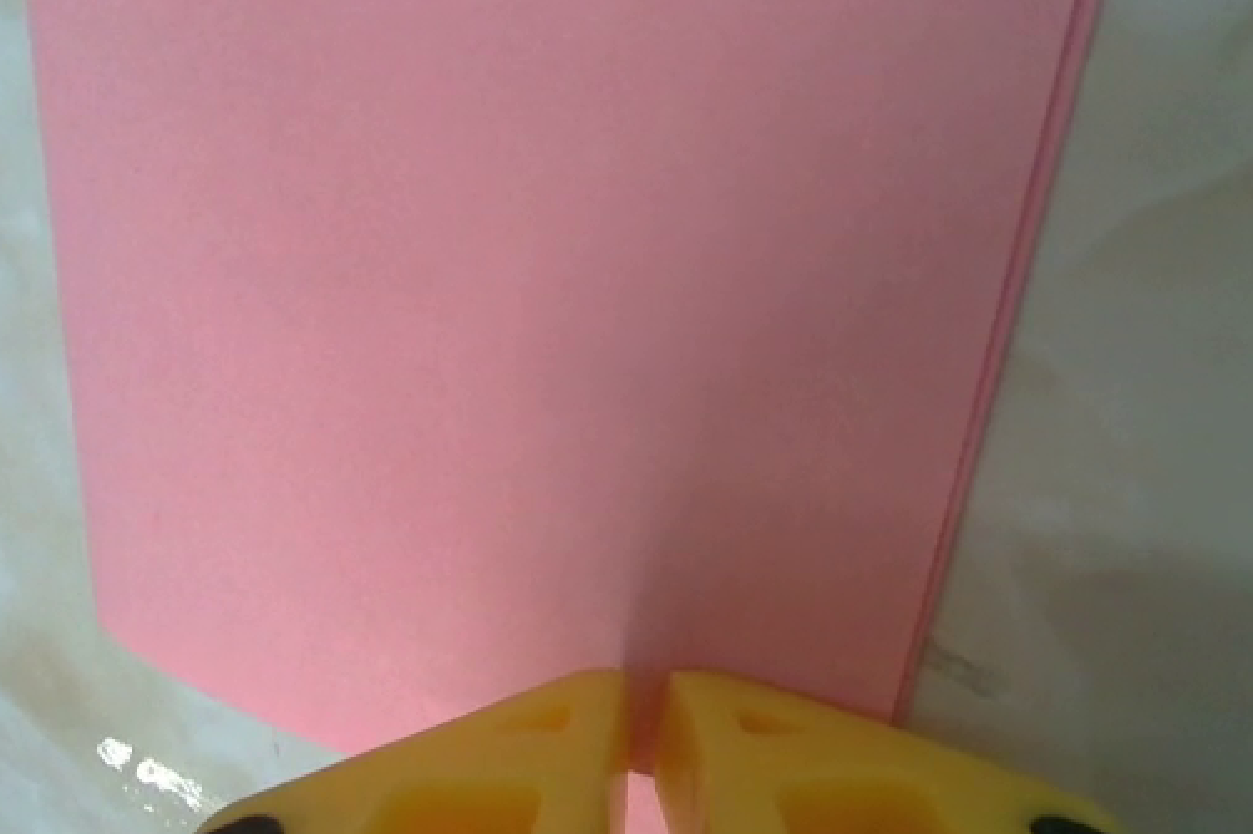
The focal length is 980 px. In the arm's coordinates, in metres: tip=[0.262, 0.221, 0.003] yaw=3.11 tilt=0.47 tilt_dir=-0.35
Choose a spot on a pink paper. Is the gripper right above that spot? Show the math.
Pink paper: pixel (551, 120)
Where the gripper would land: (662, 714)
Offset right in the image ~ -0.007 m
Offset up in the image ~ 0.055 m
Image right, in the arm's axes = (cos(yaw), sin(yaw)) = (cos(3.11), sin(3.11)) = (-1.000, 0.032)
Image up, in the arm's axes = (-sin(yaw), cos(yaw)) = (-0.032, -1.000)
Move = offset right * image right + offset up * image up = -0.007 * (-1.000, 0.032) + 0.055 * (-0.032, -1.000) = (0.005, -0.055) m
Goal = tip + move = (0.262, 0.221) + (0.005, -0.055) = (0.267, 0.166) m
Distance to move = sqrt(0.005**2 + (-0.055)**2) = 0.055 m
Lined up (within 0.02 m)? 0.055 >= 0.02, so no
